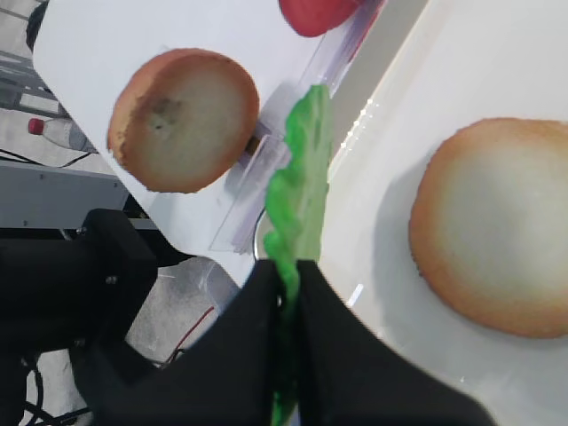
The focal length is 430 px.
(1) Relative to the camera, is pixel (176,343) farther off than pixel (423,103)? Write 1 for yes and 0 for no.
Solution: 1
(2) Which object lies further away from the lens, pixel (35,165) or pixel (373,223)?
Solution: pixel (35,165)
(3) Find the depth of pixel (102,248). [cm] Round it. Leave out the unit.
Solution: 39
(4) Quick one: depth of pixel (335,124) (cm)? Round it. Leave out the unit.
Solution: 25
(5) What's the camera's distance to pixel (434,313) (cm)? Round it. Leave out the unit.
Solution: 22
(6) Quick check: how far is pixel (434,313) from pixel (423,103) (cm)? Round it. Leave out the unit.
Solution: 11
